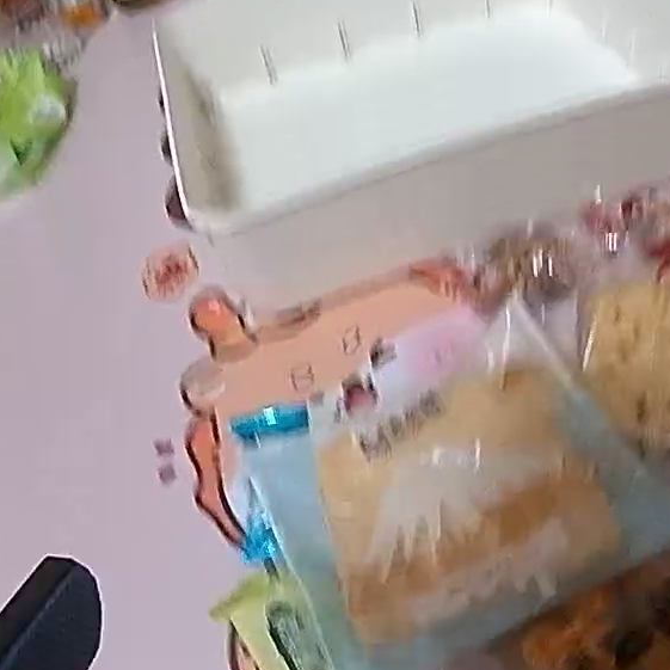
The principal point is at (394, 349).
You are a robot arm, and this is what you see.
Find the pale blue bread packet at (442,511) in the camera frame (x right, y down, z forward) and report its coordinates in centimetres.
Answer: (1.8, 5.6, 26.7)
